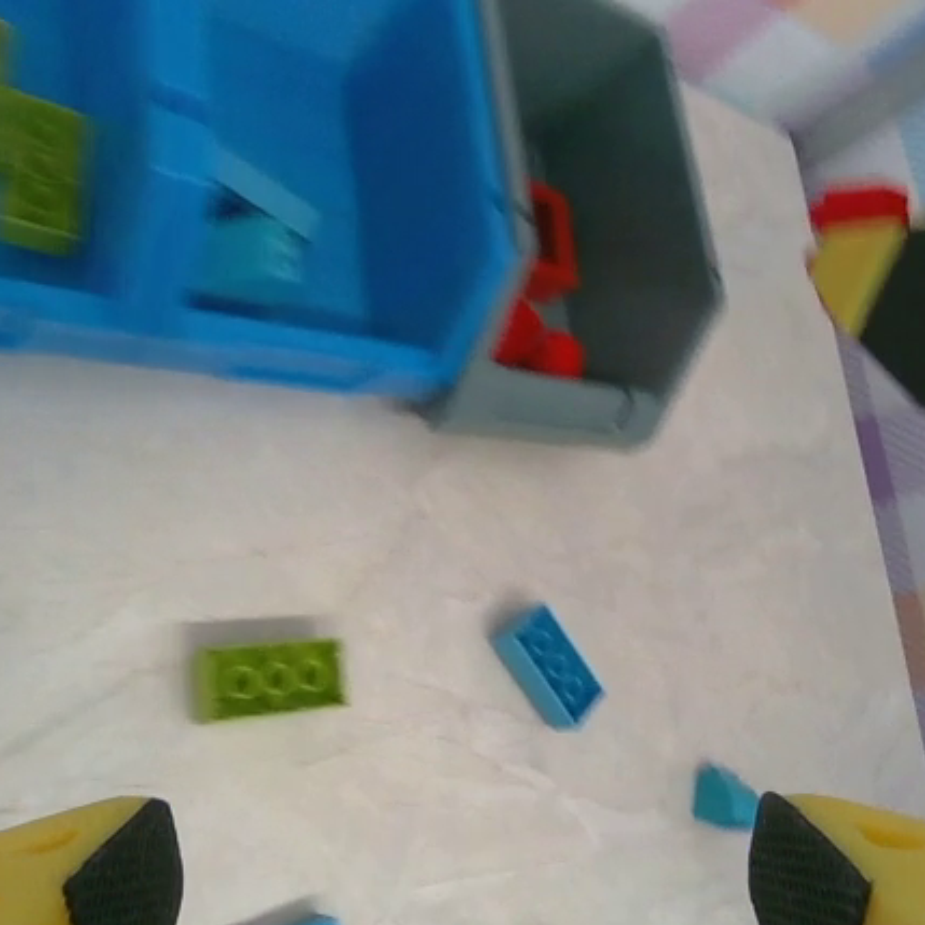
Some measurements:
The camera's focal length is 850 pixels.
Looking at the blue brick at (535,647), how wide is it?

approx. 3.7 cm

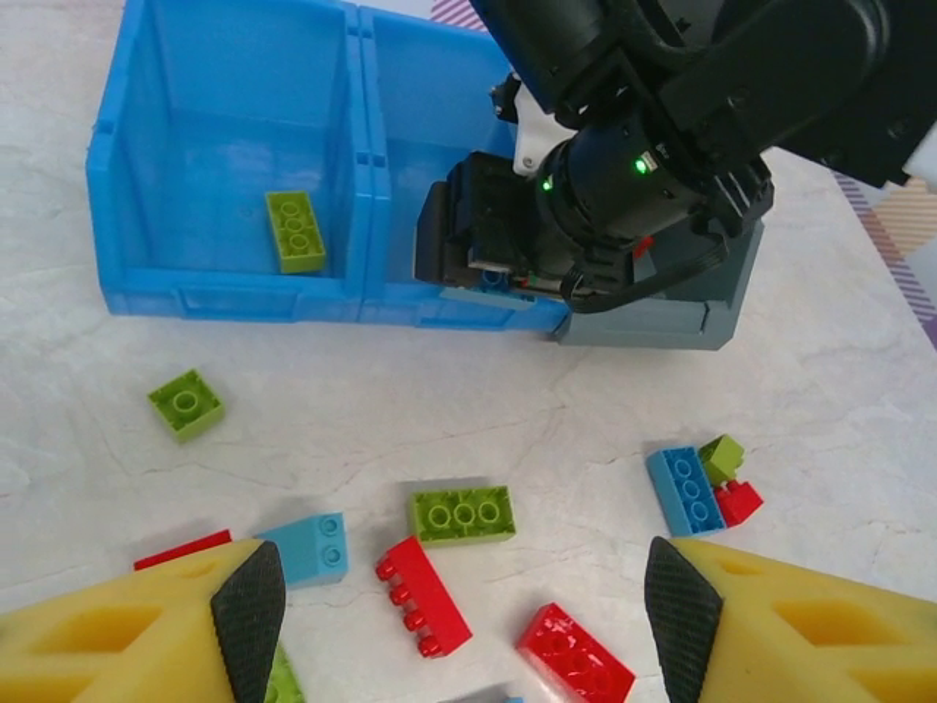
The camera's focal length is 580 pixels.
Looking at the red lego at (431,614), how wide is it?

approx. 2.6 cm

